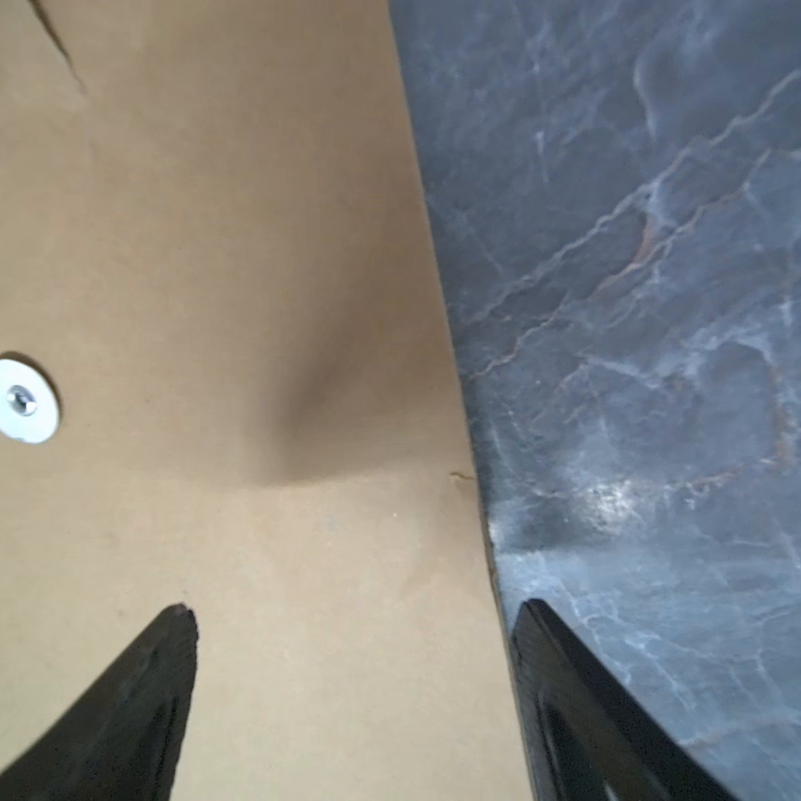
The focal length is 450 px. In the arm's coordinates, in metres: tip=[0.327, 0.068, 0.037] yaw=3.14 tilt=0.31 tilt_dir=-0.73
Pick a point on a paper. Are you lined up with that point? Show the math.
Paper: pixel (130, 198)
Going straight down, the gripper lands at: (382, 556)
Offset right in the picture ≈ -0.062 m
Offset up in the picture ≈ 0.087 m
Picture right, in the arm's axes = (cos(yaw), sin(yaw)) = (cos(3.14), sin(3.14)) = (-1.000, 0.002)
Picture up, in the arm's axes = (-sin(yaw), cos(yaw)) = (-0.002, -1.000)
Move = offset right × picture right + offset up × picture up = -0.062 × (-1.000, 0.002) + 0.087 × (-0.002, -1.000) = (0.062, -0.087) m
Target = tip + move = (0.327, 0.068) + (0.062, -0.087) = (0.389, -0.019) m
Distance to move = √(0.062² + (-0.087)²) = 0.107 m
Lined up (within 0.02 m)? 0.107 ≥ 0.02, so no
